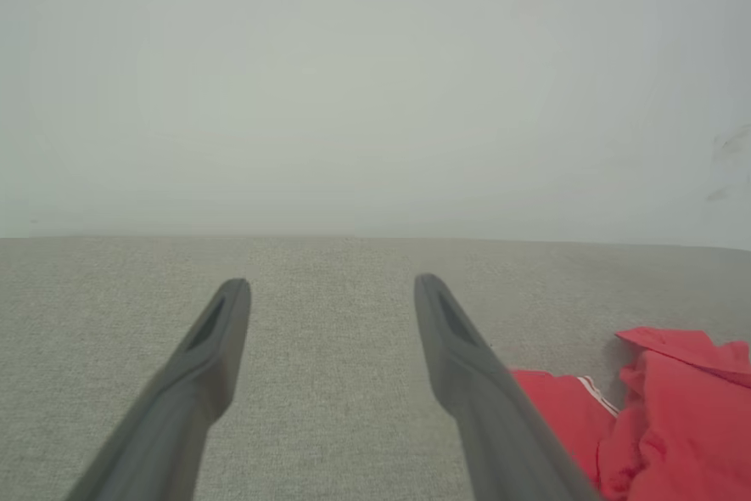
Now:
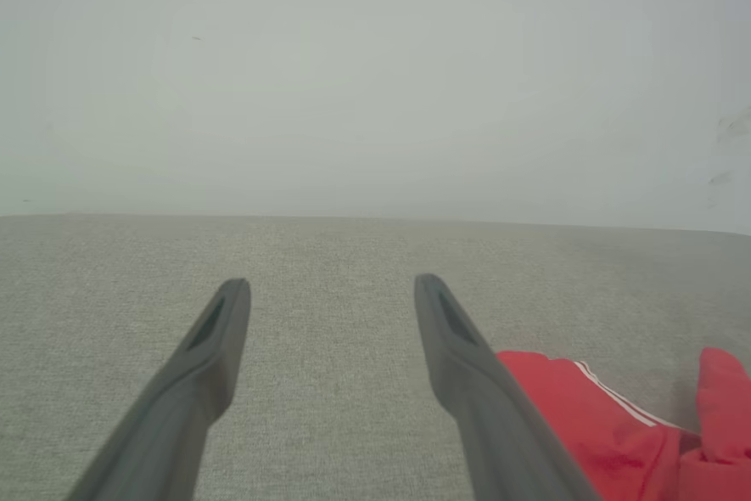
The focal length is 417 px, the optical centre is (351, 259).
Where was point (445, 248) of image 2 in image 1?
[449, 267]
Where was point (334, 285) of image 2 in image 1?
[341, 306]
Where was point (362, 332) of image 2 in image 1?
[370, 352]
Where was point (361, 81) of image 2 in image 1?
[364, 104]
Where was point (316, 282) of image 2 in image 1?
[323, 302]
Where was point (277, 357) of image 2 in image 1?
[288, 377]
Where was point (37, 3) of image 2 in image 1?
[50, 30]
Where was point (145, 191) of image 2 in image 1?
[153, 210]
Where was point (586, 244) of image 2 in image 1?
[587, 262]
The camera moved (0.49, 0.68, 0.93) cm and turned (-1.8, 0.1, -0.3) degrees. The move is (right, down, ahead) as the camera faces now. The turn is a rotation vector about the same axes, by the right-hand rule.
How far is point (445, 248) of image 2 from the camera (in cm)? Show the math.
In image 1: (449, 267)
Lens distortion: small
Without the rotation = (449, 267) rotated by (1.8, -0.1, 0.3) degrees = (448, 254)
Disparity in y = 254 − 248 = 6 px, too small to triangulate
Depth by eye ≈ 41.8 cm
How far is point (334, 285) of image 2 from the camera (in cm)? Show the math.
In image 1: (341, 306)
Lens distortion: small
Without the rotation = (341, 306) rotated by (1.8, -0.1, 0.3) degrees = (340, 293)
Disparity in y = 293 − 285 = 8 px, too small to triangulate
Depth by eye ≈ 34.3 cm
